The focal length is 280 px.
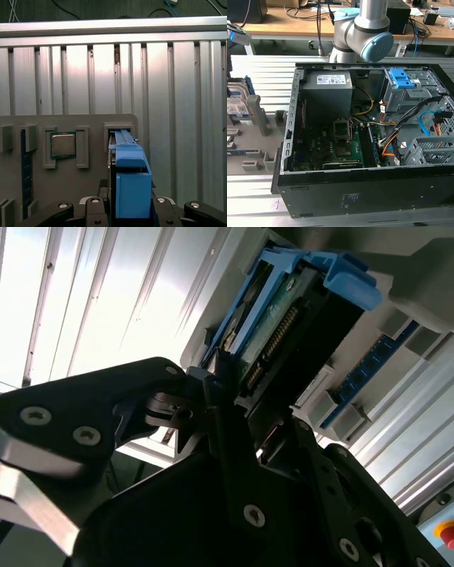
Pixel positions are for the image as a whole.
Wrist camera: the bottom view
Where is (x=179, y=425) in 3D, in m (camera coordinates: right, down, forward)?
(-0.018, 0.012, 0.111)

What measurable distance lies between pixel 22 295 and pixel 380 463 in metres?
0.43

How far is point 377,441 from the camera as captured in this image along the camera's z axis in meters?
0.34

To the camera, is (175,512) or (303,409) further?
(303,409)

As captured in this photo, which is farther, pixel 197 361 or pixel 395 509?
pixel 197 361

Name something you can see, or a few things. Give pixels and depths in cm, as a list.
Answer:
- disk (284,319): 10.5 cm

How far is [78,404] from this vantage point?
0.244 feet

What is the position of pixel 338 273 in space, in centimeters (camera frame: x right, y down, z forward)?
(3.6, -3.9, 8.9)

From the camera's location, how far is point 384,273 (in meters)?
0.14

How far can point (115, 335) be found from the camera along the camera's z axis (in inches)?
10.68

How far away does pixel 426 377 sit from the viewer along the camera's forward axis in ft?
0.97

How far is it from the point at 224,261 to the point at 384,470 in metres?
0.32

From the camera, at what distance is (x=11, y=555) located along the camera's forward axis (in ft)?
4.16

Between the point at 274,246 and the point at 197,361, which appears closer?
the point at 274,246

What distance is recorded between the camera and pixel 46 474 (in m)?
0.06

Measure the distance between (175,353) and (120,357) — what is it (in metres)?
0.06

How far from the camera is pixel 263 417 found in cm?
11.7
